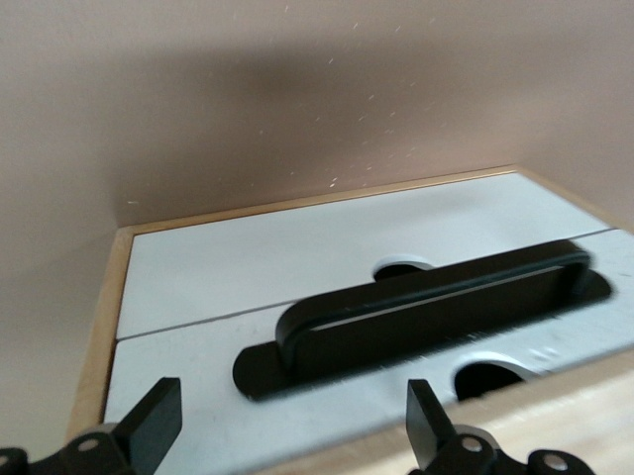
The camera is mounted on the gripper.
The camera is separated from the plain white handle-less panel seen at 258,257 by 26.1 centimeters.
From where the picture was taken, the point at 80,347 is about 32.9 centimeters away.
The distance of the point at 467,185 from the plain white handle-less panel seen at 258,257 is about 19.8 centimeters.
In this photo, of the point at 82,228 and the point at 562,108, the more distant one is the point at 562,108.
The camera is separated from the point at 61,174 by 24.7 centimeters.
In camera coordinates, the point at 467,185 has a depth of 33.8 centimeters.
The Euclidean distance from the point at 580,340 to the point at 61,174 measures 32.0 centimeters.
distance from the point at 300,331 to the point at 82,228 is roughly 19.8 centimeters
